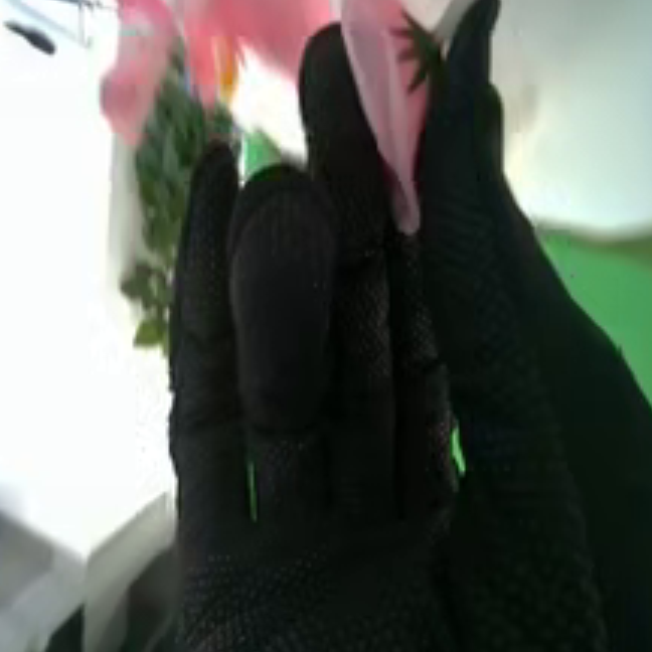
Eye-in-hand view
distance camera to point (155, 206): 2.7 m.
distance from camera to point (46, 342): 2.6 m.
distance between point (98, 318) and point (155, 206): 0.6 m.
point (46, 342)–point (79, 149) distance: 0.9 m.
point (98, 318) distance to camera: 2.6 m.
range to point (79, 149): 2.3 m.
